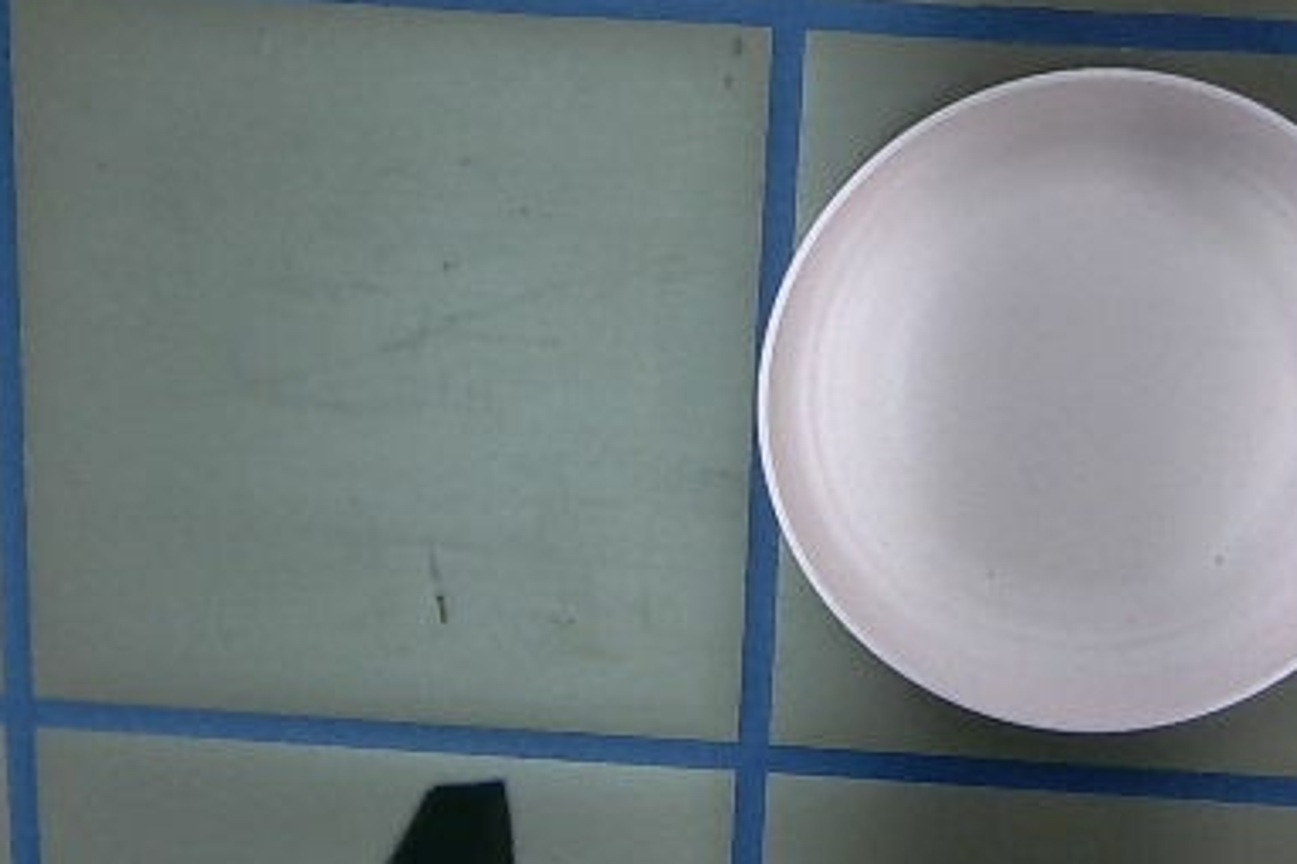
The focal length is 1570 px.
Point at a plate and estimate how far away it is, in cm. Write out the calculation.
Pixel: (1102, 381)
Endpoints: (1100, 69), (1100, 730)
Apparent size = 730 − 69 = 661 px
Physical size ≈ 20.1 cm
Depth = focal length × physical size ÷ apparent size = 1570 × 20.1 ÷ 661 = 47.7 cm
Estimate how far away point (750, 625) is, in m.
0.501
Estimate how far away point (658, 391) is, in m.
0.489
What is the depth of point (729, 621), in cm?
50.1
